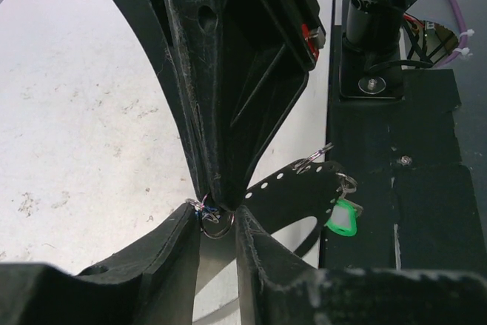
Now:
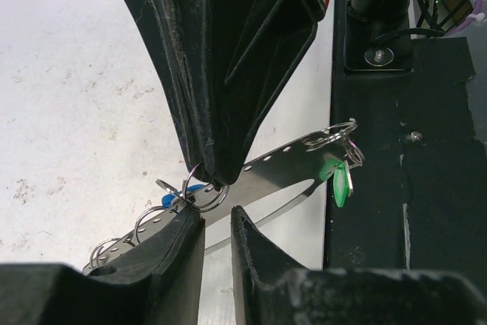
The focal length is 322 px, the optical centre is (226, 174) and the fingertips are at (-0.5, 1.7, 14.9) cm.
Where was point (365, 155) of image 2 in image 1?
[358, 180]
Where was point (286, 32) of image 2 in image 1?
[281, 79]
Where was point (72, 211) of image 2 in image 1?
[76, 225]
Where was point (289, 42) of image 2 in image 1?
[284, 88]
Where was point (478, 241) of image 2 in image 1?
[465, 262]
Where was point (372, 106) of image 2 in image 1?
[365, 131]
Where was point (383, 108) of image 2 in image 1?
[376, 133]
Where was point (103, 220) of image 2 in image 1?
[106, 234]
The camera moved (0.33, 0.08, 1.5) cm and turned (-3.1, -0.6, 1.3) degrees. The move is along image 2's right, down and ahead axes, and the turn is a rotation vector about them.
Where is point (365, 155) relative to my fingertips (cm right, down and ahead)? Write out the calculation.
In image 1: (358, 180)
Lens distortion: small
Corrected for the turn = (358, 180) rotated by (3.1, 0.6, -1.3) degrees = (362, 160)
Parallax in y = 160 - 155 = 5 px, too small to triangulate
Estimated depth ≈ 31.1 cm
Right of the camera ≈ 13.6 cm
Down from the camera ≈ -1.8 cm
Offset = (right, down, depth) - fingertips = (13.6, -1.8, 31.1) - (-0.5, 1.7, 14.9) = (14.1, -3.5, 16.2) cm
Would the fingertips close on that exact spot? no
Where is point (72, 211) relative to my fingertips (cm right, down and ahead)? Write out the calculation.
In image 1: (76, 225)
Lens distortion: small, but there's too little parallax to triangulate reliably
Estimated depth ≈ 35.5 cm
Right of the camera = (x - centre x) × depth / focal length = (72 - 226) × 35.5 / 322 = -17.0 cm
Down from the camera = (y - centre y) × depth / focal length = (211 - 174) × 35.5 / 322 = 4.1 cm
Offset = (right, down, depth) - fingertips = (-17.0, 4.1, 35.5) - (-0.5, 1.7, 14.9) = (-16.5, 2.4, 20.6) cm
Would the fingertips close on that exact spot? no
